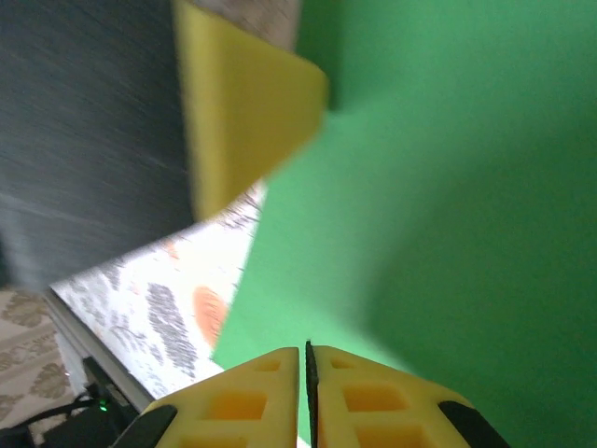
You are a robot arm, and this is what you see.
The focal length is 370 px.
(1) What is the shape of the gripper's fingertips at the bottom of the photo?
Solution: The fingertips are wedge-shaped, sloping away on either side from where they meet.
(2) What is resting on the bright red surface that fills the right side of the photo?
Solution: That surface is green, not red.
(3) I'd like the distance from the camera to the green sheet at pixel 448,187. (Unit: inches)
Solution: 3.0 in
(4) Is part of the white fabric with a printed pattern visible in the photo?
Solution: Yes, it is visible.
